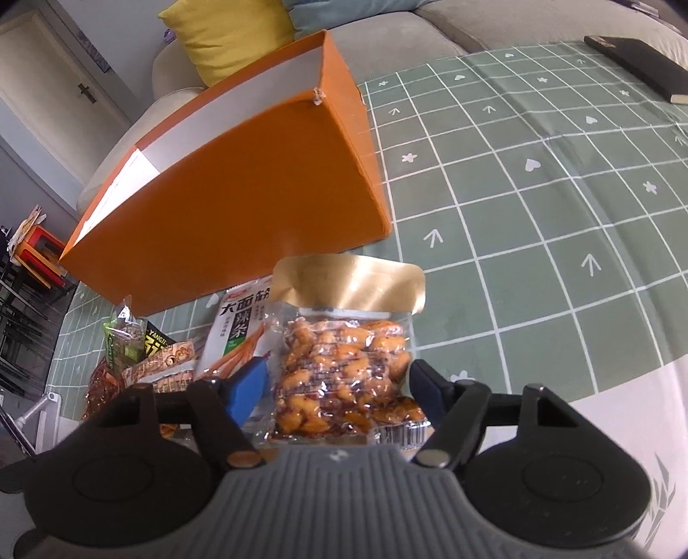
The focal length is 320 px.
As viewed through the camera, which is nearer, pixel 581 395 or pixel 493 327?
pixel 581 395

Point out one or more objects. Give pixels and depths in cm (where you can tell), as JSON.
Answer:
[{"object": "green grid cloth", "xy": [537, 193], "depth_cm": 18.9}, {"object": "black notebook", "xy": [645, 64]}]

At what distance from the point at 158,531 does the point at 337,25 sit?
38.60 inches

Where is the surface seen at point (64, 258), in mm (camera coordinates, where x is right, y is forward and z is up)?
(-257, 218, 30)

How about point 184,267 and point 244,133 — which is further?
point 184,267

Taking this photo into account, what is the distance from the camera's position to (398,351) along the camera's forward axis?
0.437ft

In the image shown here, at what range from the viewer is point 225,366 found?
6.71 inches

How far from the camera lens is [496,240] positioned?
18.6 centimetres

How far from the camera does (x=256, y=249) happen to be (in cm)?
22.6

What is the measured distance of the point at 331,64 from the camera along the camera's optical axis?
189 mm

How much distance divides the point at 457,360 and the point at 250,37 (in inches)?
41.75

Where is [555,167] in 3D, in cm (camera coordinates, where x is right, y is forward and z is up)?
(16.5, 19.2, 9.4)

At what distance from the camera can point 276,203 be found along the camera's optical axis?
0.628 feet

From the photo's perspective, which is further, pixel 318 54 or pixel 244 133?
pixel 318 54

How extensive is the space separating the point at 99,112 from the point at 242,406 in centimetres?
305.9

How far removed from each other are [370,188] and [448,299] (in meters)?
0.081

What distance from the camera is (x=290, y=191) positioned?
0.185 m

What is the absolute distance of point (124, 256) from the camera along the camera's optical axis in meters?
0.222
